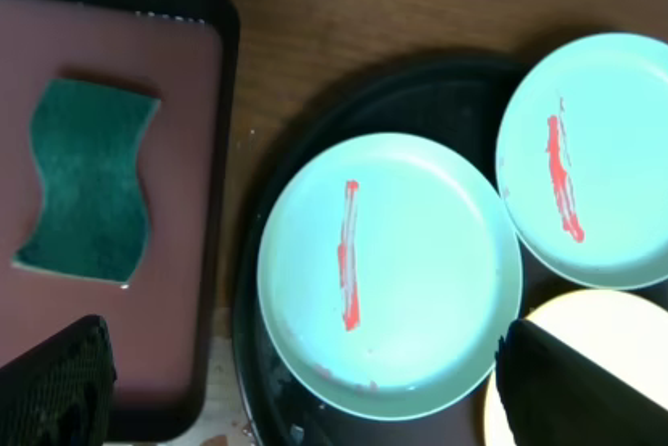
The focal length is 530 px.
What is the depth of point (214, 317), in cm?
33.5
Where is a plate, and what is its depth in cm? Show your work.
Pixel: (390, 266)
Edge pixels: (258, 276), (520, 276)
Span in pixels = 520 − 258 = 262 px
Real span ≈ 18.3 cm
Distance = focal length × real span / span in pixels = 530 × 18.3 / 262 = 37.0 cm
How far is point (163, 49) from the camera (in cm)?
35.4
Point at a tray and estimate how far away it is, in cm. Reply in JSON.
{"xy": [440, 100], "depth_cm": 39.0}
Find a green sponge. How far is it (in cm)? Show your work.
Pixel: (86, 245)
Edge pixels: (78, 275), (101, 85)
Span in pixels = √((101 − 78)² + (275 − 85)²) = 191 px
Real span ≈ 11.2 cm
Distance = focal length × real span / span in pixels = 530 × 11.2 / 191 = 31.1 cm
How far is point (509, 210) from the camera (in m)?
0.374
